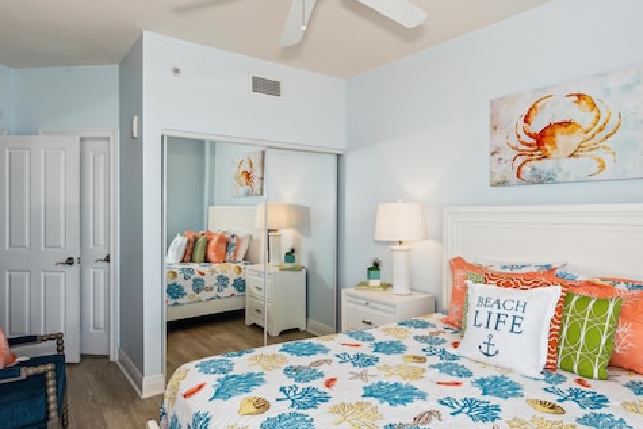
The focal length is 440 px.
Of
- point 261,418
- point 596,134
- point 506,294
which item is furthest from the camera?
point 596,134

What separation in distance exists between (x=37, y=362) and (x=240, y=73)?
8.08 ft

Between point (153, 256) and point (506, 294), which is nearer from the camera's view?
point (506, 294)

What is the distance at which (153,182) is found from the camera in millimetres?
3198

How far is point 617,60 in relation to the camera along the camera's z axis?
7.66 ft

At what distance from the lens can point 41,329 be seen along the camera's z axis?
3858 millimetres

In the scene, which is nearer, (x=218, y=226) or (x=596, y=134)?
(x=596, y=134)

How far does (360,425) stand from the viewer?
4.36ft

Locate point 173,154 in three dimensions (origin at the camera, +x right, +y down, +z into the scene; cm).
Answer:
(-111, -45, 331)

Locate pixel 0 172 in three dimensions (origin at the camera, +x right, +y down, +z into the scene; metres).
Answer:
(-2.73, -0.36, 3.79)

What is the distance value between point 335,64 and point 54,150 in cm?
255

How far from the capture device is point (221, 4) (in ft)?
8.97

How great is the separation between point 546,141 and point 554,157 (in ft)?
0.38

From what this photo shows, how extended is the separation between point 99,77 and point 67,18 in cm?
108

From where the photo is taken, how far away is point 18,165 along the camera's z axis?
382 centimetres

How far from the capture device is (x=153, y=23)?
3.03 m

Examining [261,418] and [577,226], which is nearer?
[261,418]

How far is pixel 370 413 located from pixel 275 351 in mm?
730

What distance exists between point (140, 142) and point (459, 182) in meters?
2.37

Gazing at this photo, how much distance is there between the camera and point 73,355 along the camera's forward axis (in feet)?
12.7

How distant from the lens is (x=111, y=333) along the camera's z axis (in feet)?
12.9

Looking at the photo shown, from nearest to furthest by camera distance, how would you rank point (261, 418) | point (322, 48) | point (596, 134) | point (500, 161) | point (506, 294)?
point (261, 418), point (506, 294), point (596, 134), point (500, 161), point (322, 48)

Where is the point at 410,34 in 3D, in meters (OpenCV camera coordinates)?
(0.65, -1.31, 3.16)
